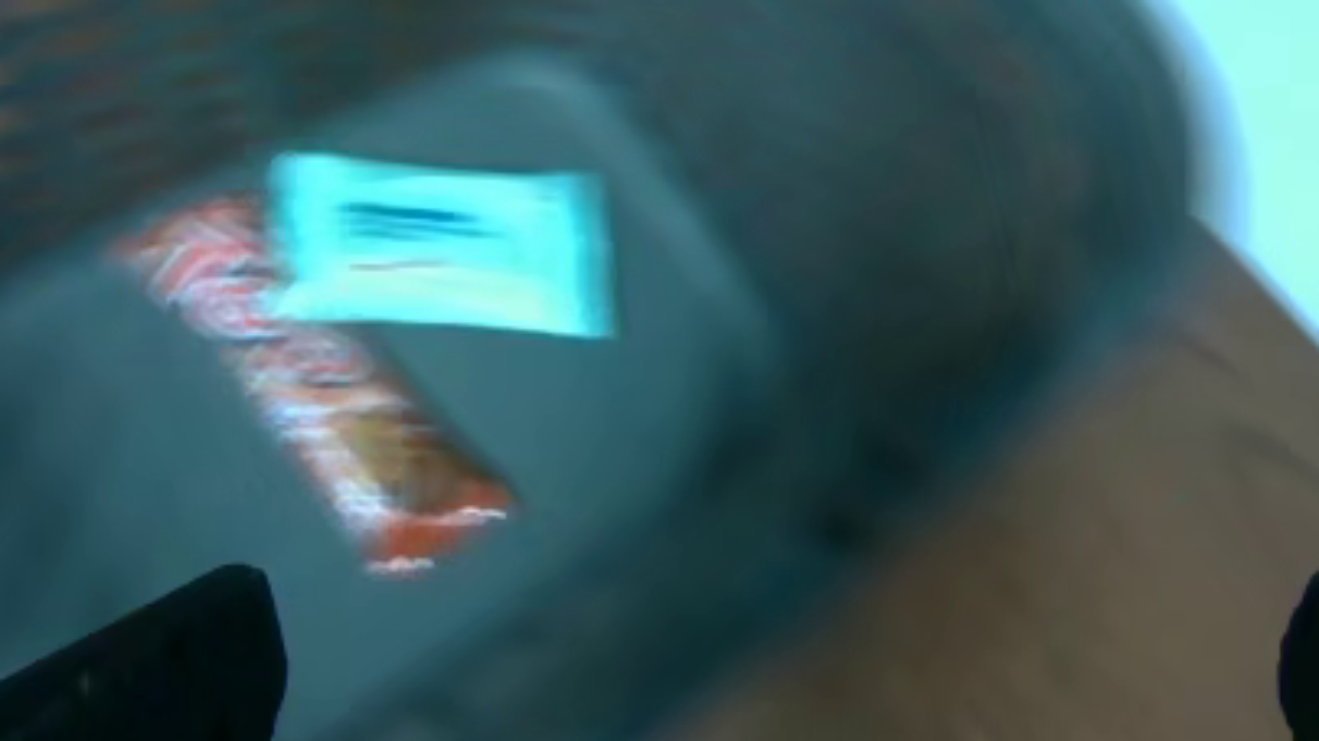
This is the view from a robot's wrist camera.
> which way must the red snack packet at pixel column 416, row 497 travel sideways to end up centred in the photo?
right
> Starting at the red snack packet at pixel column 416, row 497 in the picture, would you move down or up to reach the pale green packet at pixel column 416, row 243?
up
